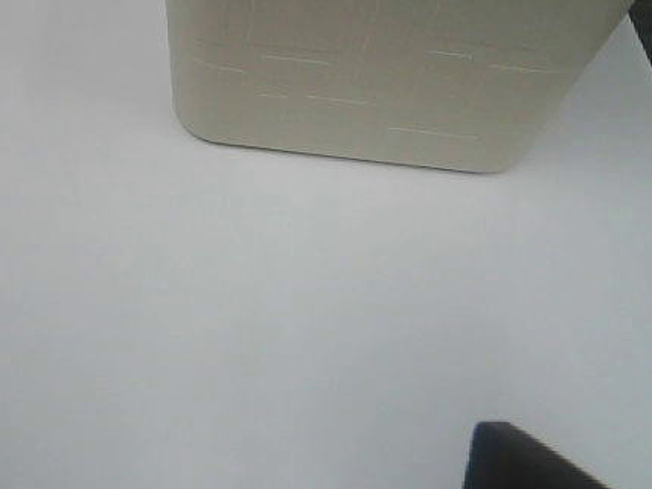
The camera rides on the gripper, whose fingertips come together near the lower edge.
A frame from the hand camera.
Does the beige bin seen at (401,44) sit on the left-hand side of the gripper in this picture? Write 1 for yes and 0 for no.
0
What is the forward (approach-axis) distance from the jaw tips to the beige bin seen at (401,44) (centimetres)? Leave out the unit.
29.4
